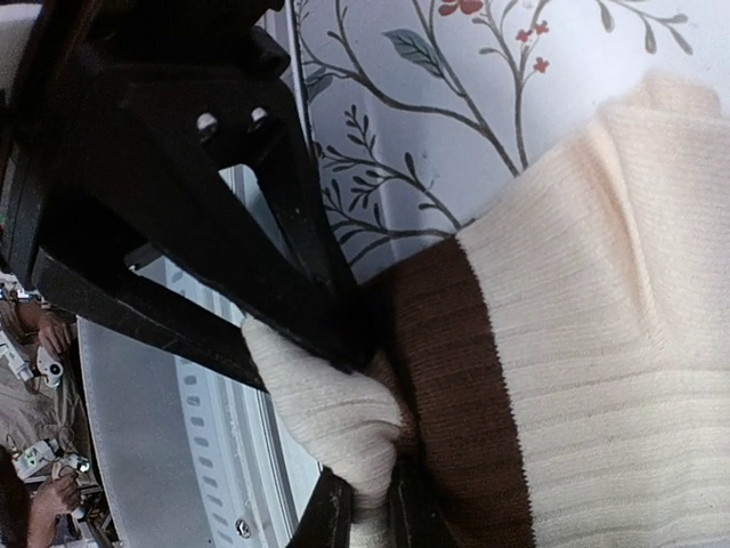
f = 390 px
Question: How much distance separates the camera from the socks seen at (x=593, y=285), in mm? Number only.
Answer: 60

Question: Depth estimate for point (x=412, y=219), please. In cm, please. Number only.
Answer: 10.1

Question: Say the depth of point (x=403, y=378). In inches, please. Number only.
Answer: 3.4

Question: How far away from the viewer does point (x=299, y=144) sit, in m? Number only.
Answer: 0.097

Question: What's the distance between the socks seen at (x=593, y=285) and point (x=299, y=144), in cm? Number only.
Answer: 7.7

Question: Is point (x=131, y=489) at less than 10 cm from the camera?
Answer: no

